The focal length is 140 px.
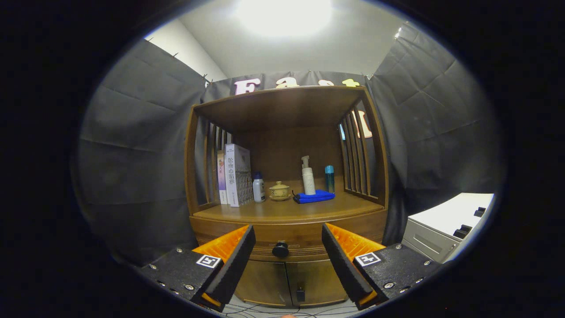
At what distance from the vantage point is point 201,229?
0.321 metres

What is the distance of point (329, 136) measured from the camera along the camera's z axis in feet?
2.223

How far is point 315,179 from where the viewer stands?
2.192ft

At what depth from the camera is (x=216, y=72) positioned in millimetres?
1691

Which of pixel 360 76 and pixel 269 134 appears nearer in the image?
pixel 269 134

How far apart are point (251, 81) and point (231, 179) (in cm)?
135.5

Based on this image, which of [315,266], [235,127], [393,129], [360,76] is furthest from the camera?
[360,76]

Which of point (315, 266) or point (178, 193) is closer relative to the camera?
point (315, 266)

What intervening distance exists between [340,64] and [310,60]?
49.2 cm

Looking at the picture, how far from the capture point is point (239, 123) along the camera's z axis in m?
0.560

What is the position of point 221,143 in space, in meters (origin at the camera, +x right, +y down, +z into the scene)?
(-0.270, -0.103, 0.557)

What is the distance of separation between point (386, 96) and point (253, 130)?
1.297 meters

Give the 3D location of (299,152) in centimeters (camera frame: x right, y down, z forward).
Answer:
(6.2, -6.9, 68.3)

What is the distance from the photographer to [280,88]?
35.8cm

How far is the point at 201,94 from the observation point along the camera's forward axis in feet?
3.674

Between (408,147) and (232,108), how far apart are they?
3.941ft

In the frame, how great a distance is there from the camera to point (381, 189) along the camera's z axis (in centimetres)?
31.4

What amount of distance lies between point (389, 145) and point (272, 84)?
133.0cm

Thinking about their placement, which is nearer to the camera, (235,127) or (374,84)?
(235,127)

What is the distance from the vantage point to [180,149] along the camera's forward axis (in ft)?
2.736

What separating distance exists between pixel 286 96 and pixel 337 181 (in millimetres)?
488

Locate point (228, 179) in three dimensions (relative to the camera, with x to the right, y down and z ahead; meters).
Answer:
(-0.196, 0.056, 0.467)

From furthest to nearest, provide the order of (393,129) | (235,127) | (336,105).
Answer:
(393,129)
(235,127)
(336,105)
